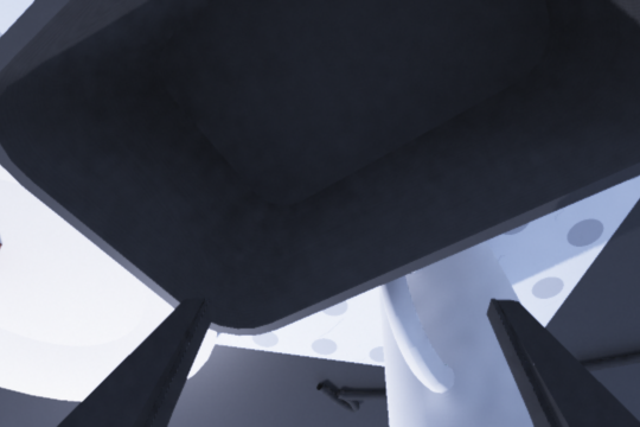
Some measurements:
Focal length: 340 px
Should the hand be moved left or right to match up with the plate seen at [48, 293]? left
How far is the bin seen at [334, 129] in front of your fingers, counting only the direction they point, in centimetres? 9.5 cm
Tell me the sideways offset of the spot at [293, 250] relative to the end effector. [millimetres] 24 mm to the left
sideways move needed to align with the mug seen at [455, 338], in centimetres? 4.1 cm to the right
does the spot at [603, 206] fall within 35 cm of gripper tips yes
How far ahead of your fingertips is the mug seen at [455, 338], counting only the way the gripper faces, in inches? 1.0 in
